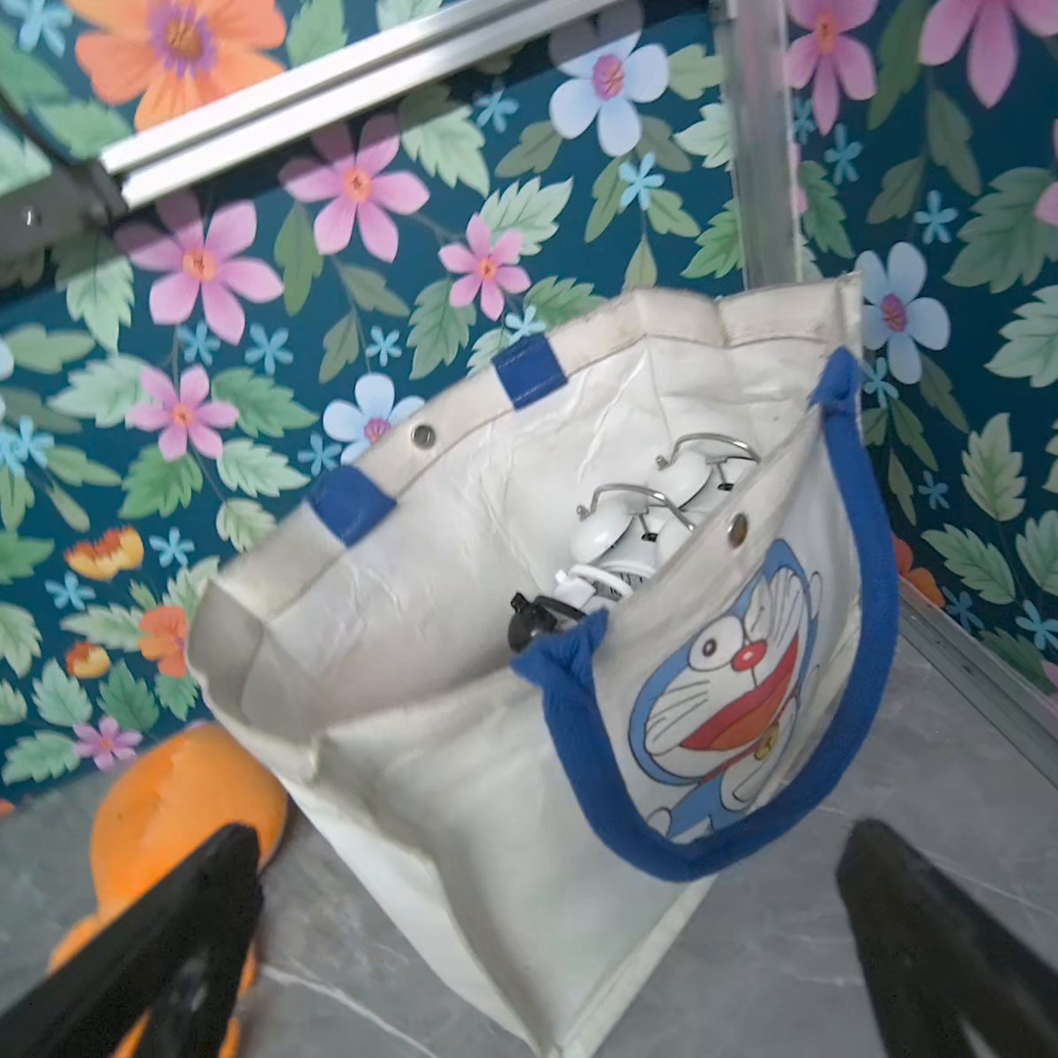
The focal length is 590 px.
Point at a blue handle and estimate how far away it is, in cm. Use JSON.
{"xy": [552, 663], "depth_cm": 17.0}
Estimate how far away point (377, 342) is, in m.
0.45
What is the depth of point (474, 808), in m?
0.21
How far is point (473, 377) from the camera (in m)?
0.35
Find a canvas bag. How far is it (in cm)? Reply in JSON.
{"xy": [482, 780], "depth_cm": 20.4}
